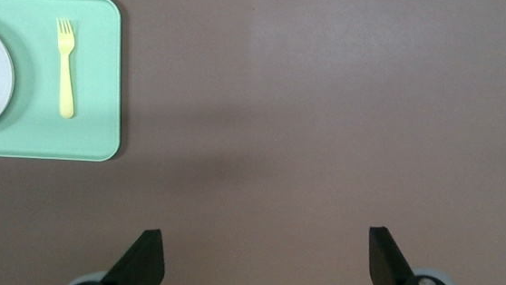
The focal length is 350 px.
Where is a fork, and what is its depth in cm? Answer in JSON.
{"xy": [66, 68], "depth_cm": 56.1}
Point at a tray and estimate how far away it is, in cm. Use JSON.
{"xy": [98, 68], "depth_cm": 56.3}
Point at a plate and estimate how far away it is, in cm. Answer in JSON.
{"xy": [2, 77], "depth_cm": 55.9}
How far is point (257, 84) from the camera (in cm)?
57.3
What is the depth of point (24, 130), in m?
0.572
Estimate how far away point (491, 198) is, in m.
0.600
